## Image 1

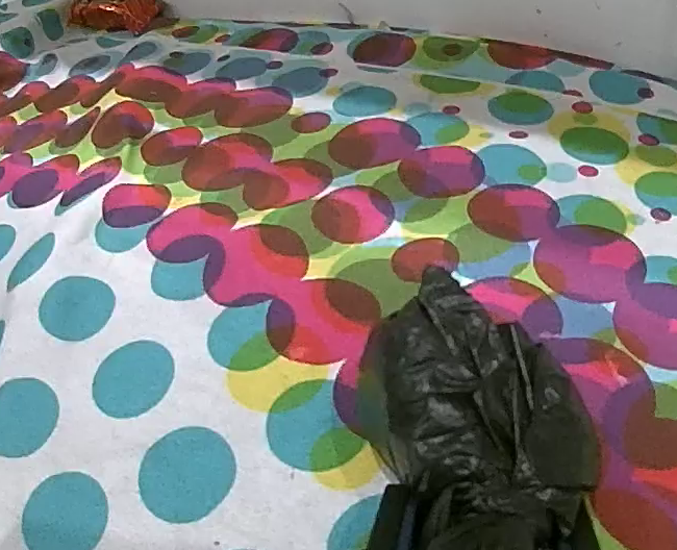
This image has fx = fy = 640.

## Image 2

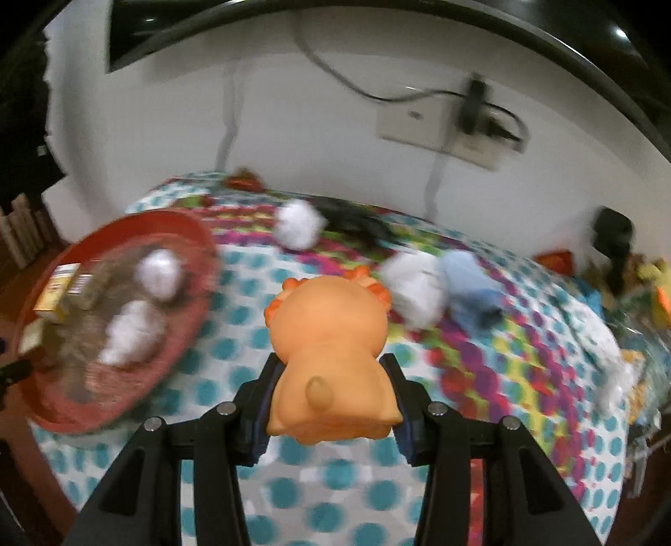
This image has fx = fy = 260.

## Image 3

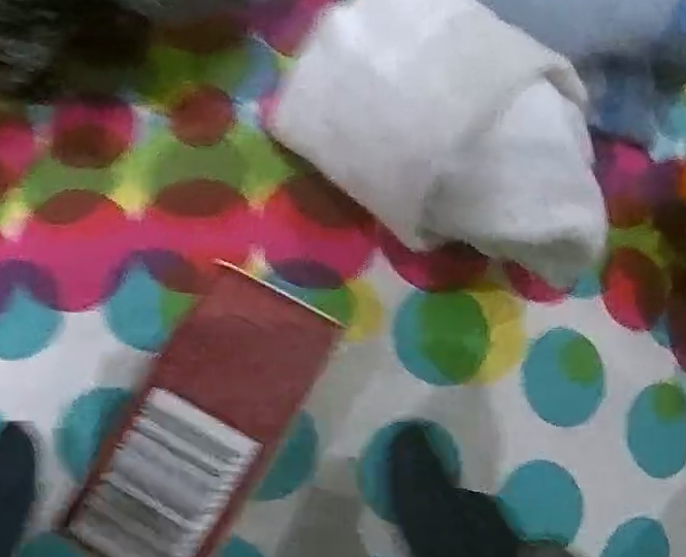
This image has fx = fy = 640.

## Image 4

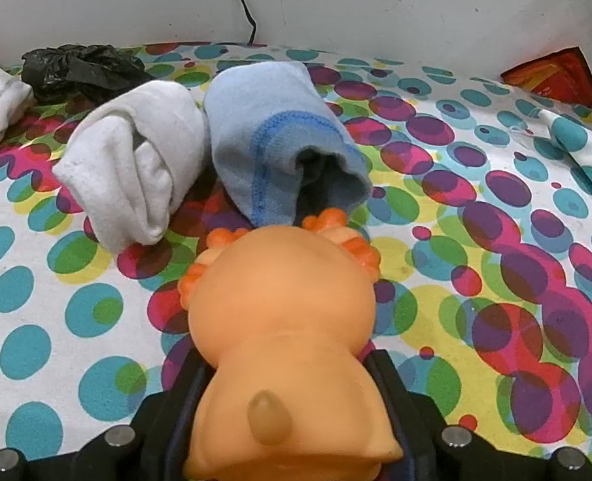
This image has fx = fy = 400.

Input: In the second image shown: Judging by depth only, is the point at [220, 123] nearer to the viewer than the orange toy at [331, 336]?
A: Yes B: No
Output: B: No
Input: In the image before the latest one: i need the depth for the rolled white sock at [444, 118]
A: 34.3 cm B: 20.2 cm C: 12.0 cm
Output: C: 12.0 cm
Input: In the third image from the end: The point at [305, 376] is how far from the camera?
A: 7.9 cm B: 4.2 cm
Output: A: 7.9 cm
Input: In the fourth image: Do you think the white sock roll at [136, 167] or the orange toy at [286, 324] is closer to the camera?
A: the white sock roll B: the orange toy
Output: B: the orange toy
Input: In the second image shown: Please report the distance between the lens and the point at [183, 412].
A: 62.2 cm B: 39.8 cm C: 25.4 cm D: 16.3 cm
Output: D: 16.3 cm
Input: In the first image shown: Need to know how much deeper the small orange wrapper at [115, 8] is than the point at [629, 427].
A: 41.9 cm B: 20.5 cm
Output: B: 20.5 cm
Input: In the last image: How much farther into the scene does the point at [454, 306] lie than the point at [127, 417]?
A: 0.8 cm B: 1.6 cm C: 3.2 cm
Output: C: 3.2 cm
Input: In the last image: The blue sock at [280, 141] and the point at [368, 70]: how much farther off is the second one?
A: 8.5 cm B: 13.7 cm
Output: B: 13.7 cm
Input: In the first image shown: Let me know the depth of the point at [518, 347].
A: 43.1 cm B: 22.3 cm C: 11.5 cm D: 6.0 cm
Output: C: 11.5 cm
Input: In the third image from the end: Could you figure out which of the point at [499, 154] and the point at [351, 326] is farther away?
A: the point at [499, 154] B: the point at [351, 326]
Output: A: the point at [499, 154]
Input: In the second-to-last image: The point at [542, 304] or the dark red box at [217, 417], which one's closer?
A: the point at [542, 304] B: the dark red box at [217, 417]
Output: B: the dark red box at [217, 417]
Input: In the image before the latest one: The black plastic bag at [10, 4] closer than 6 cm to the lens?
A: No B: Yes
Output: A: No
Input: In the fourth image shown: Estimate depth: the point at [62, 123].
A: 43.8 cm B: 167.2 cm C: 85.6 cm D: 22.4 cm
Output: D: 22.4 cm
